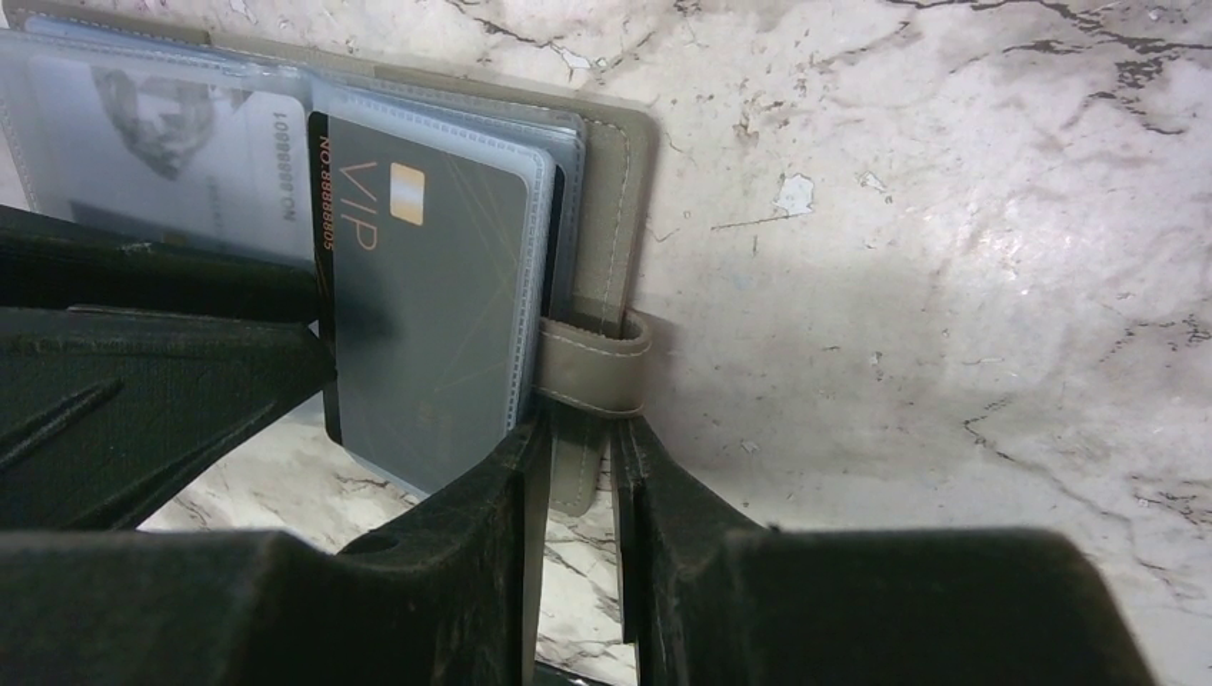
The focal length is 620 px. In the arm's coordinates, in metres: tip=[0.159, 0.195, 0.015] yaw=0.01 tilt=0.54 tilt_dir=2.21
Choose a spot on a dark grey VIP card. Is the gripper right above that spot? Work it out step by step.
Dark grey VIP card: at (422, 213)
Where the gripper would land: (582, 423)
Error right in the image ≈ -0.028 m
Error up in the image ≈ 0.051 m
Image right, in the arm's axes = (cos(yaw), sin(yaw)) = (cos(0.01), sin(0.01)) = (1.000, 0.010)
Image up, in the arm's axes = (-sin(yaw), cos(yaw)) = (-0.010, 1.000)
Move = error right · image right + error up · image up = -0.028 · (1.000, 0.010) + 0.051 · (-0.010, 1.000) = (-0.029, 0.051) m
Target = tip + move = (0.159, 0.195) + (-0.029, 0.051) = (0.130, 0.246) m
Distance to move = √((-0.029)² + 0.051²) = 0.059 m
Lined up (within 0.02 m)? 0.059 ≥ 0.02, so no
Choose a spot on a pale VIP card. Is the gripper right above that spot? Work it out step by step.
Pale VIP card: at (179, 153)
Where the gripper would land: (582, 423)
Error right in the image ≈ -0.087 m
Error up in the image ≈ 0.061 m
Image right, in the arm's axes = (cos(yaw), sin(yaw)) = (cos(0.01), sin(0.01)) = (1.000, 0.010)
Image up, in the arm's axes = (-sin(yaw), cos(yaw)) = (-0.010, 1.000)
Move = error right · image right + error up · image up = -0.087 · (1.000, 0.010) + 0.061 · (-0.010, 1.000) = (-0.088, 0.060) m
Target = tip + move = (0.159, 0.195) + (-0.088, 0.060) = (0.071, 0.255) m
Distance to move = √((-0.088)² + 0.060²) = 0.107 m
Lined up (within 0.02 m)? 0.107 ≥ 0.02, so no
